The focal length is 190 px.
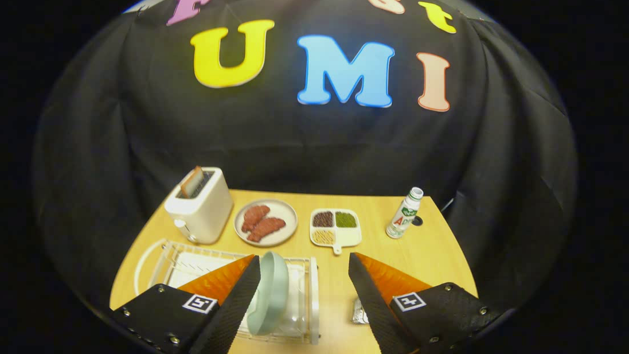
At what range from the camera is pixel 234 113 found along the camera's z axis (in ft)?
1.877

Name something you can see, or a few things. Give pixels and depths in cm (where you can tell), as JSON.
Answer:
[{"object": "white wire dish rack", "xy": [313, 296]}, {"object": "pale green plate", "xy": [269, 294]}, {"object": "small bottle", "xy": [404, 213], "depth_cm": 45.7}, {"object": "white toaster", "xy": [199, 212], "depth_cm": 39.9}]

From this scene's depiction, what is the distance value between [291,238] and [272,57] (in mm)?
645

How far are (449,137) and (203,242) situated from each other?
1.047 metres

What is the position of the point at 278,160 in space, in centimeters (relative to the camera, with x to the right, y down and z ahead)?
(-13.3, -7.2, 69.4)

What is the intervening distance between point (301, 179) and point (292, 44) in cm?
58.4

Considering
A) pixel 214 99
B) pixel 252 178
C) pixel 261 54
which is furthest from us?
pixel 252 178

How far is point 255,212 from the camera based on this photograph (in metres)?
0.571

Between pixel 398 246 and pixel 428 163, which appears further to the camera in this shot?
pixel 428 163

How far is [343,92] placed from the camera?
562 mm

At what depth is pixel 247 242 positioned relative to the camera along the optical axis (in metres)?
0.480

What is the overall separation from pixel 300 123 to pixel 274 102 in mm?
119

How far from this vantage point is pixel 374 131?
65.2 centimetres

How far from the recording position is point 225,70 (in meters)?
0.474

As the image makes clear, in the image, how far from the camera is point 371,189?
806 mm

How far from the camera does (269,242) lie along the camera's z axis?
48.1 centimetres

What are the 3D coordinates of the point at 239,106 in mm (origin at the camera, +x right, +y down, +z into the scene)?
(-249, -276, 559)

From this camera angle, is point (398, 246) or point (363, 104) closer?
point (398, 246)
